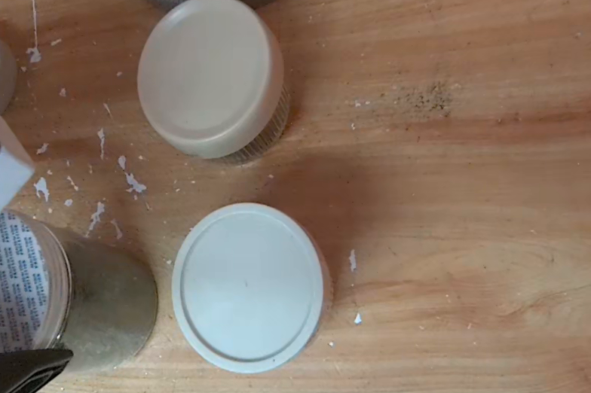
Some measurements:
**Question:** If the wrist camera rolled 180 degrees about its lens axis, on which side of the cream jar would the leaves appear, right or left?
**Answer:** right

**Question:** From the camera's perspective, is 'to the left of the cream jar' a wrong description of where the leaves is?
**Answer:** no

